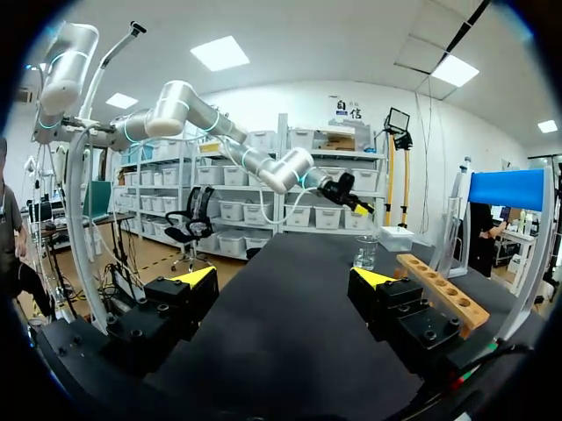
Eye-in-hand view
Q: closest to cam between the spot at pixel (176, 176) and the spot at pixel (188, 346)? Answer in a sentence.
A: Of the spot at pixel (176, 176) and the spot at pixel (188, 346), the shallower in depth is the spot at pixel (188, 346).
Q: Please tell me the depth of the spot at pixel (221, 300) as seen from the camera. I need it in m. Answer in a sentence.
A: The distance between the lens and the spot at pixel (221, 300) is 0.29 meters.
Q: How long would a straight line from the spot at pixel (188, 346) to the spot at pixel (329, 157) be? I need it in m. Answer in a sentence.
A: The segment joining the spot at pixel (188, 346) and the spot at pixel (329, 157) has a length of 2.20 meters.
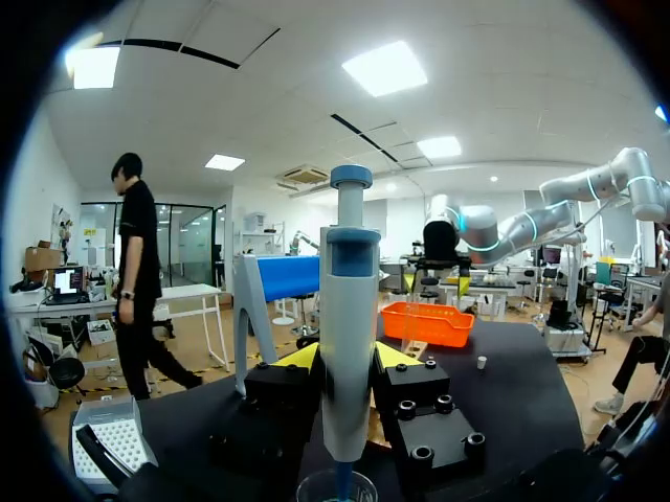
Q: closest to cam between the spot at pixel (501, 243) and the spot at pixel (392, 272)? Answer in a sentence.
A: Of the spot at pixel (501, 243) and the spot at pixel (392, 272), the shallower in depth is the spot at pixel (501, 243).
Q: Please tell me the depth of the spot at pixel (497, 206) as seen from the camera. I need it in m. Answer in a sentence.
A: The distance between the lens and the spot at pixel (497, 206) is 4.20 meters.
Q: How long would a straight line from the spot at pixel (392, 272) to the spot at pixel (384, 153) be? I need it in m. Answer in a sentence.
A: The segment joining the spot at pixel (392, 272) and the spot at pixel (384, 153) has a length of 3.21 meters.
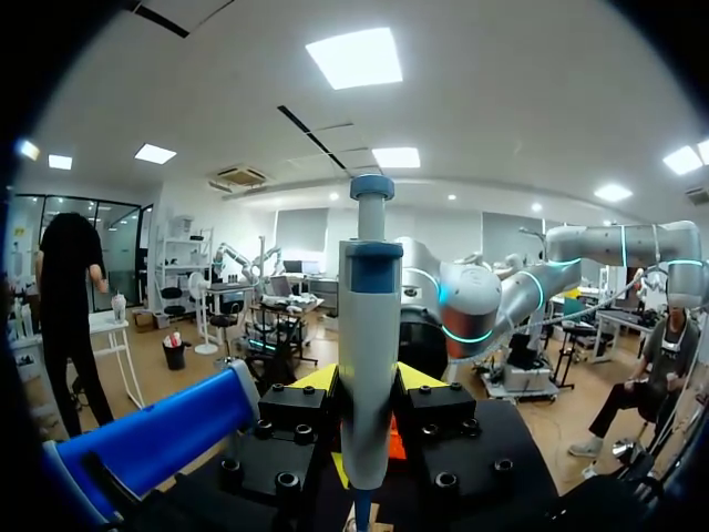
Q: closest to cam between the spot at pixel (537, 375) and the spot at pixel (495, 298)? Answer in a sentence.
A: Of the spot at pixel (537, 375) and the spot at pixel (495, 298), the shallower in depth is the spot at pixel (495, 298).
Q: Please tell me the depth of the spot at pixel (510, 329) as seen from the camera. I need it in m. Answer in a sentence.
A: The distance between the lens and the spot at pixel (510, 329) is 0.39 meters.
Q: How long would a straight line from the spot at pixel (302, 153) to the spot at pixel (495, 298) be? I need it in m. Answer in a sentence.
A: The segment joining the spot at pixel (302, 153) and the spot at pixel (495, 298) has a length of 3.20 meters.
